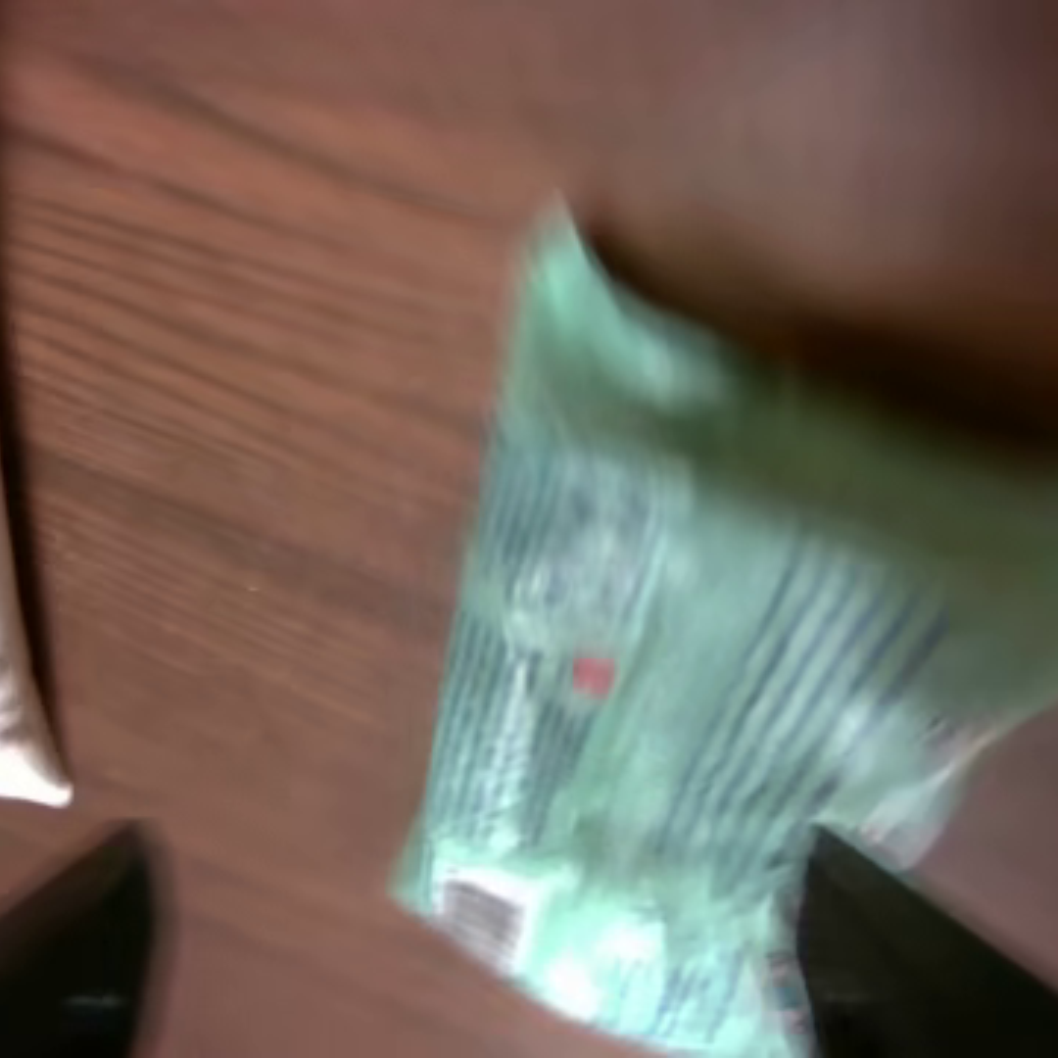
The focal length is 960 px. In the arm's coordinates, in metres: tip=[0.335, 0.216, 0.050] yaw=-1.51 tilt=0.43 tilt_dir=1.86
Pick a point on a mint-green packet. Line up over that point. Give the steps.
Mint-green packet: pixel (783, 598)
Going straight down, the gripper lands at: (582, 671)
Offset right in the image ≈ 0.022 m
Offset up in the image ≈ 0.016 m
Image right, in the arm's axes = (cos(yaw), sin(yaw)) = (cos(-1.51), sin(-1.51)) = (0.061, -0.998)
Image up, in the arm's axes = (-sin(yaw), cos(yaw)) = (0.998, 0.061)
Move = offset right × image right + offset up × image up = 0.022 × (0.061, -0.998) + 0.016 × (0.998, 0.061) = (0.017, -0.021) m
Target = tip + move = (0.335, 0.216) + (0.017, -0.021) = (0.352, 0.195) m
Distance to move = √(0.017² + (-0.021)²) = 0.027 m
Lined up already (within 0.02 m)? 0.027 ≥ 0.02, so no
